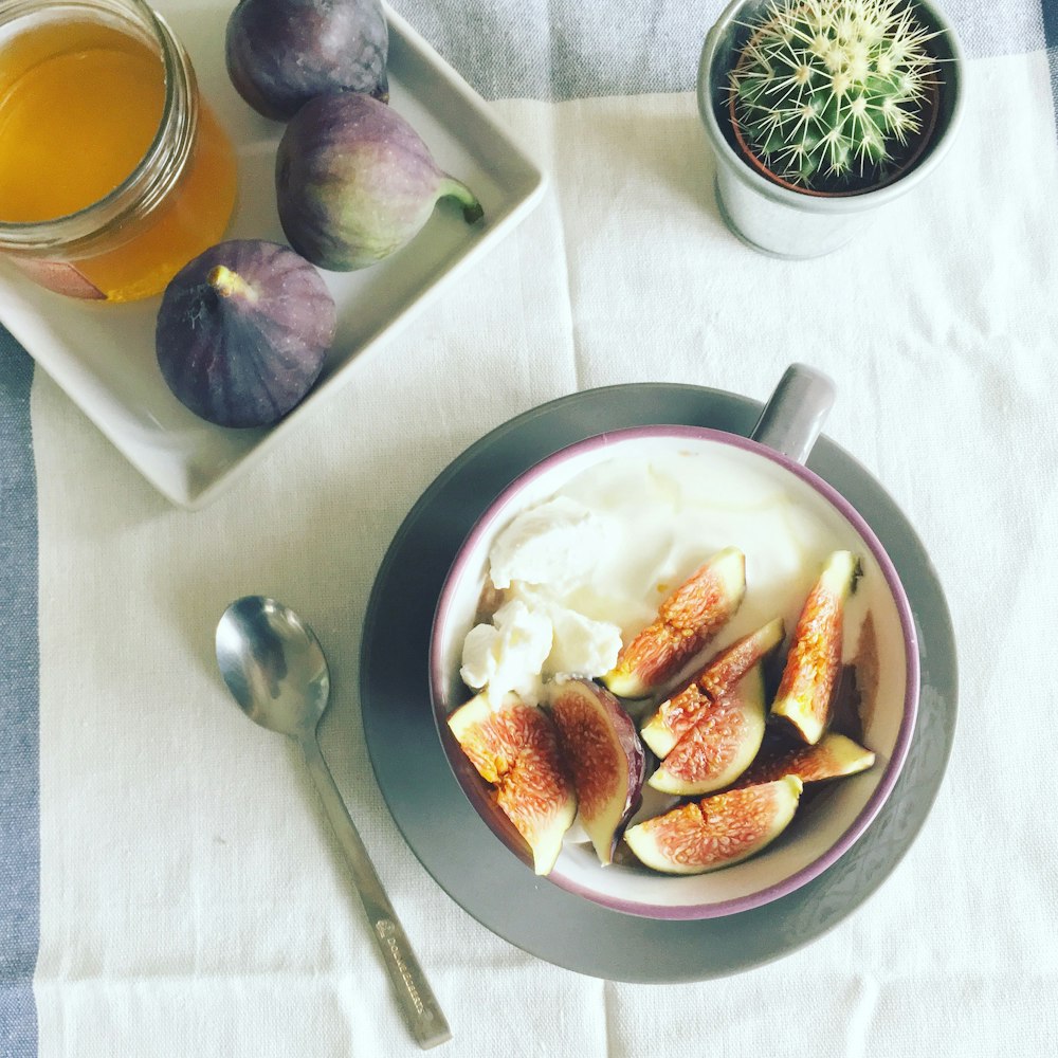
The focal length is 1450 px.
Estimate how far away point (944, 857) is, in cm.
42.1
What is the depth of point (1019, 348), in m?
0.438
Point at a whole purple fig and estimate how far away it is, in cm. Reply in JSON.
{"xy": [358, 182], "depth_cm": 38.1}
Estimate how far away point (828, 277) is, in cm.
43.8
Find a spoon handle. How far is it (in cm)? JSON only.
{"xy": [380, 913], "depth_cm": 41.2}
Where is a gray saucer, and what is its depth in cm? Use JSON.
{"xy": [458, 820], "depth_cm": 39.9}
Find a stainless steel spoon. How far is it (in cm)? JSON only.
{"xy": [296, 710], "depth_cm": 41.5}
